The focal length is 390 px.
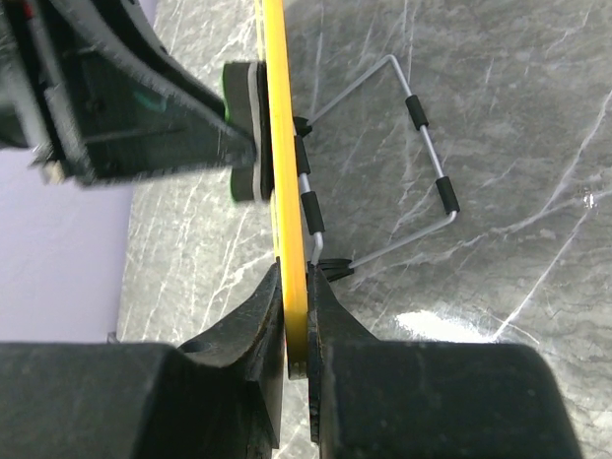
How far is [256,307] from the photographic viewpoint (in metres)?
0.101

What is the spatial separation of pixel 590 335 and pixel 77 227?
783 mm

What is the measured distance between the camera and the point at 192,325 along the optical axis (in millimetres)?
556

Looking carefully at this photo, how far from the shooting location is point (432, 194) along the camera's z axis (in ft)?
0.953

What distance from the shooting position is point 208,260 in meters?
0.528

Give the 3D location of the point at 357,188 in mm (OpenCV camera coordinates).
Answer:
(46, -36, 344)

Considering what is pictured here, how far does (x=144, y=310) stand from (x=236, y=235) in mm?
316

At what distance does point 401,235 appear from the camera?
0.309 metres

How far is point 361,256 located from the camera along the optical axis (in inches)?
13.33

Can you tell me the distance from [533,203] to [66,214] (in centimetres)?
74.9

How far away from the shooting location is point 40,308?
0.722 meters

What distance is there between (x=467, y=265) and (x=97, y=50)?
0.830ft

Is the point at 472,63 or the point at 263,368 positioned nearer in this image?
the point at 263,368

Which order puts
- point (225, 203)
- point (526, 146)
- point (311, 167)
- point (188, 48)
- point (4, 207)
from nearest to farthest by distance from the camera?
point (526, 146)
point (311, 167)
point (225, 203)
point (188, 48)
point (4, 207)

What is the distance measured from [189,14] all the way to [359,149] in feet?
1.426

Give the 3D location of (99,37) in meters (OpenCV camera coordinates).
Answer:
(-0.093, -0.086, 0.173)

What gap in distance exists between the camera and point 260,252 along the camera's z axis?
1.459 feet

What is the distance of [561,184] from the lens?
22.8 centimetres

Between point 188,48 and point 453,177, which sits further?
point 188,48

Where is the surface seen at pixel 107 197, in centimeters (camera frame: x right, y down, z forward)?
(-38.0, -6.2, 74.7)

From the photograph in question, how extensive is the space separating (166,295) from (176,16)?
17.99 inches

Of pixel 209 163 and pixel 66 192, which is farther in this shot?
pixel 66 192

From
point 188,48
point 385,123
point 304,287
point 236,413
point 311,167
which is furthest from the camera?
point 188,48
